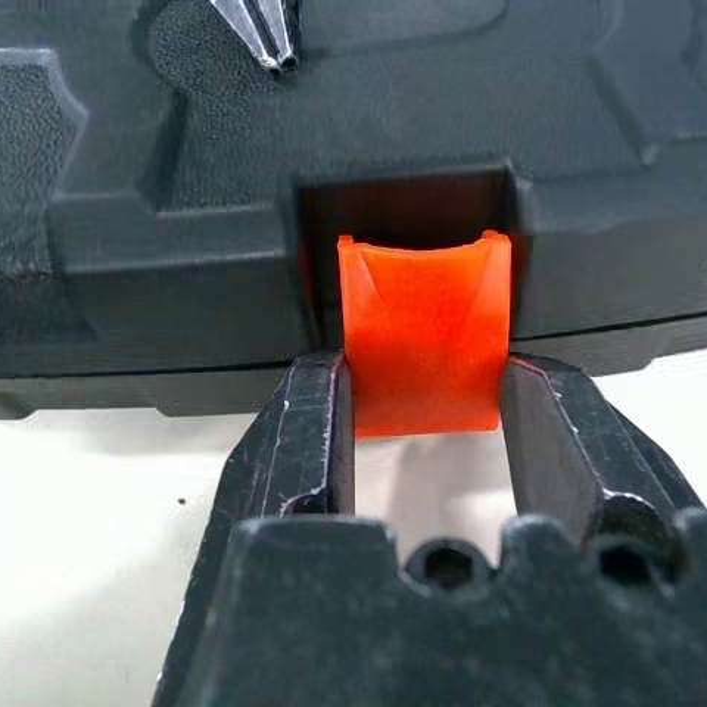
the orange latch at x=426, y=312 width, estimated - 2.7 centimeters
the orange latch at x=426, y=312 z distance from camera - 9.5 centimeters
